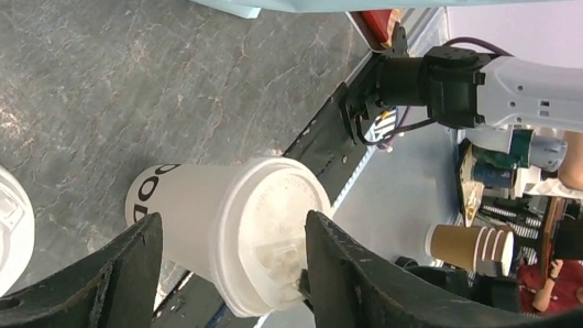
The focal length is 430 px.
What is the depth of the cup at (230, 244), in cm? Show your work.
True size ≈ 8.2 cm
Endpoints: (225, 167), (235, 314)
Size in pixels = √((235 − 225)² + (314 − 167)²) = 147 px
Distance from the camera = focal length × true size ÷ size in pixels = 430 × 8.2 ÷ 147 = 24.0 cm
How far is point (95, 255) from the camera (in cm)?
10.2
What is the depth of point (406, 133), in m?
0.694
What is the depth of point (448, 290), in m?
0.206
